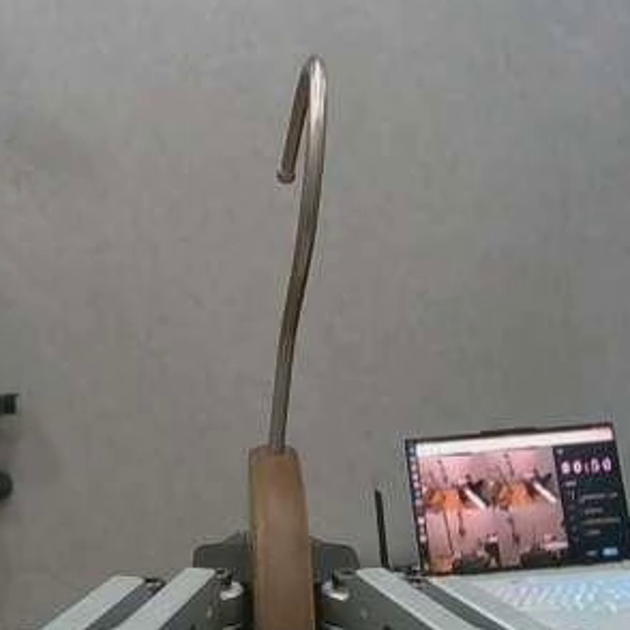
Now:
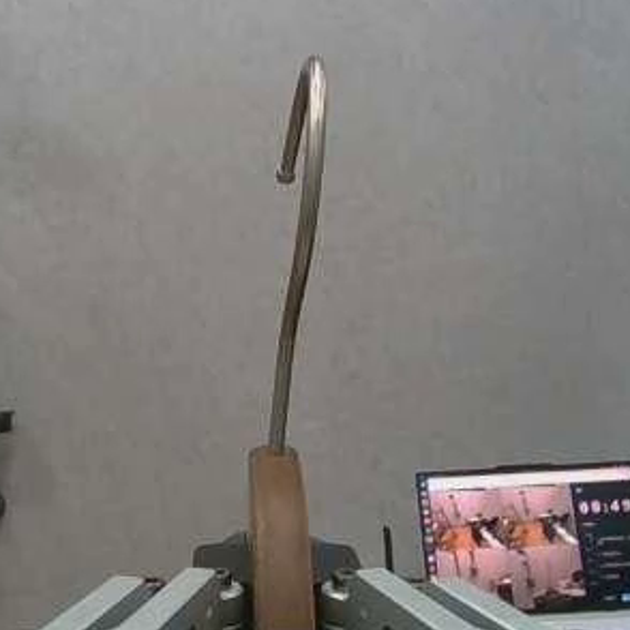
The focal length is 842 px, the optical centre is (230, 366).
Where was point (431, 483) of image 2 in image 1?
[420, 449]
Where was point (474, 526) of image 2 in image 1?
[462, 488]
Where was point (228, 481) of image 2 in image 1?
[225, 454]
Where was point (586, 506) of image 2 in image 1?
[567, 467]
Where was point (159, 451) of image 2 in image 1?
[159, 427]
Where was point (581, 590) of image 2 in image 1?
[564, 543]
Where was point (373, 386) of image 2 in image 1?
[363, 359]
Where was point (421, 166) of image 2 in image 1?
[403, 145]
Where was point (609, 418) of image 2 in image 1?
[590, 384]
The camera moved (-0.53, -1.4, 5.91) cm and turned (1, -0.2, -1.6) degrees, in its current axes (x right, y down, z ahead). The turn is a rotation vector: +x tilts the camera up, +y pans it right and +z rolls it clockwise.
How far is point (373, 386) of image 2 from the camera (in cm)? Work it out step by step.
Same point in image 1: (363, 359)
Lens distortion: small
Corrected for the turn = (363, 359) rotated by (-1, 0.2, 1.6) degrees = (366, 377)
Disparity in y = 377 - 386 = -9 px, too small to triangulate
Depth by eye: about 152.4 cm
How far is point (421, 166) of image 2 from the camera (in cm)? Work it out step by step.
Same point in image 1: (403, 145)
Lens distortion: small
Corrected for the turn = (403, 145) rotated by (-1, 0.2, 1.6) degrees = (411, 165)
Disparity in x = 411 - 421 = -10 px
Pixels from centre = 411 - 230 = 181 px
Depth = (focal length * move right - pixels from centre * move ahead) / disparity = (842 * (-0.53) - 181 * 5.91) / (-10) = (-446.26 - 1069.71) / (-10) = -1515.97 / (-10) = 151.6 cm
